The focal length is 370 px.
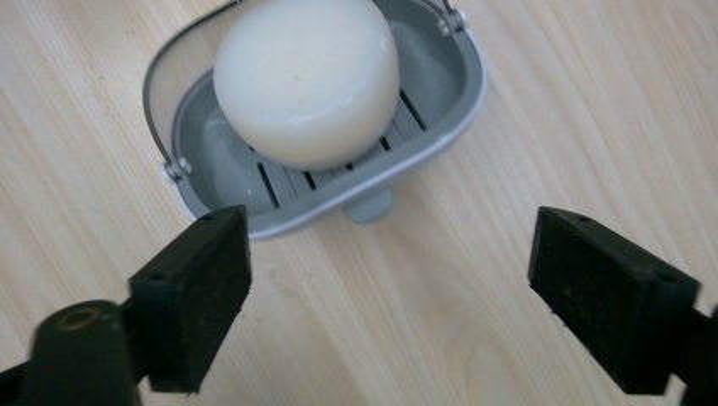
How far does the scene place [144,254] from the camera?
19.6 cm

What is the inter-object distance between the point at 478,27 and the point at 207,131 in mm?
149

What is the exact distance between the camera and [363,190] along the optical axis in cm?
14.8

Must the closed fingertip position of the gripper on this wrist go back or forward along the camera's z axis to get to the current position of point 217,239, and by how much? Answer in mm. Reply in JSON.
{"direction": "back", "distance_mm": 34}

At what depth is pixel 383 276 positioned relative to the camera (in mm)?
197

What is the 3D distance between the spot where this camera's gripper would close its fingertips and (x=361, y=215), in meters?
0.047

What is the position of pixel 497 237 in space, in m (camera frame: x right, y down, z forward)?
(0.074, 0.019, 0.197)

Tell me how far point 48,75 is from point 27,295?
117 millimetres

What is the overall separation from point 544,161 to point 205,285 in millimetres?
182

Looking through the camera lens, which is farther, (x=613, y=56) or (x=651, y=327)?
(x=613, y=56)

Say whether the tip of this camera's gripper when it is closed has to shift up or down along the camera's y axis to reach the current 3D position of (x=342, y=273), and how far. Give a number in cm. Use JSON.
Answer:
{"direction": "down", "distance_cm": 3.1}

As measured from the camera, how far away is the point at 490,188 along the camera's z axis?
0.639 ft

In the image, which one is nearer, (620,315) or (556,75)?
(620,315)

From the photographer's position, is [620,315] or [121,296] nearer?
[620,315]

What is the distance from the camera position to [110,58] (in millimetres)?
188

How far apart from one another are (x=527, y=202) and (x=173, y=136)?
185 mm

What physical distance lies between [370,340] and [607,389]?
5.41 inches

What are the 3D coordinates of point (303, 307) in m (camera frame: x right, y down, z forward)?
(-0.029, 0.056, 0.197)

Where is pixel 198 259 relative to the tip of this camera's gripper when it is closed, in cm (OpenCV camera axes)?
(-3.9, 0.4, -4.2)

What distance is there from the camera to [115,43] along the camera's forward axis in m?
0.188

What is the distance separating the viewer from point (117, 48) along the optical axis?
188 millimetres

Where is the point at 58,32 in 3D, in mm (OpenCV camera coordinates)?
(-154, -87, 187)

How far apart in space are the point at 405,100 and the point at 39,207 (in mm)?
200

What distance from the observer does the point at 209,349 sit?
0.237ft

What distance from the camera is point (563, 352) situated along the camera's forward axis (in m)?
0.203
